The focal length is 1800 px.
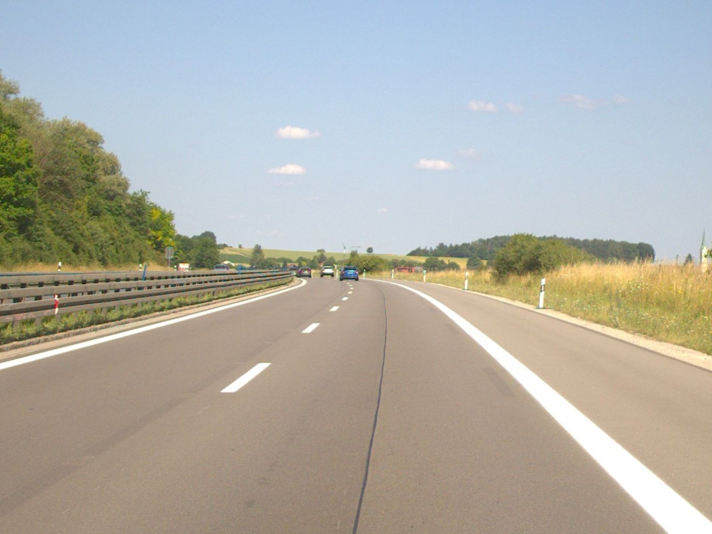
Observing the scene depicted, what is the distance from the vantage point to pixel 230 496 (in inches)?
459

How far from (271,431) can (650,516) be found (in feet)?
19.0

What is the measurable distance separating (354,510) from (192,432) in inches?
203

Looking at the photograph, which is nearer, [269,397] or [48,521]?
[48,521]

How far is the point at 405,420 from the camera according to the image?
1724 centimetres

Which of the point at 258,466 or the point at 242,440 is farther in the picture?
the point at 242,440

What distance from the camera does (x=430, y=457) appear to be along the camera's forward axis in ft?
45.8

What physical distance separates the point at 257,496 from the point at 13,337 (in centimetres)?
1964

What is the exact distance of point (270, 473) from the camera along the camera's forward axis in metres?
12.9

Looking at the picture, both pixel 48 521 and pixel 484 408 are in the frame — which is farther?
pixel 484 408

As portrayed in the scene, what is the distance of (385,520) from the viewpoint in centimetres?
1062

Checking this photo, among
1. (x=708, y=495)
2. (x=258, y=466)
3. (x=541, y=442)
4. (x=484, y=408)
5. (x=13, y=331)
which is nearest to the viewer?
(x=708, y=495)

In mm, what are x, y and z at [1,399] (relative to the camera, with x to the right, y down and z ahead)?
(-3803, 1413, 19436)

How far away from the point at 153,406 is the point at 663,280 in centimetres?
3872

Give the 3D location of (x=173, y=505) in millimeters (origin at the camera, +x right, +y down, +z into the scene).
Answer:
(-1130, 1469, 11195)

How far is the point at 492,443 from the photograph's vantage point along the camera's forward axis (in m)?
15.1

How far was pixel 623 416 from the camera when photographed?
1776cm

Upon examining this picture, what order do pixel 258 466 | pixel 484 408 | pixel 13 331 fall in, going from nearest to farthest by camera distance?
pixel 258 466
pixel 484 408
pixel 13 331

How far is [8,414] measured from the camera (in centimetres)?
1745

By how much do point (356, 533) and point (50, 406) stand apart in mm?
9047

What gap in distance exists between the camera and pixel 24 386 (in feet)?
70.3

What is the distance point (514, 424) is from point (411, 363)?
31.7 ft

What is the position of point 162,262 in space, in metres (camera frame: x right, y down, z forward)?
(-5.62, -0.13, 52.49)
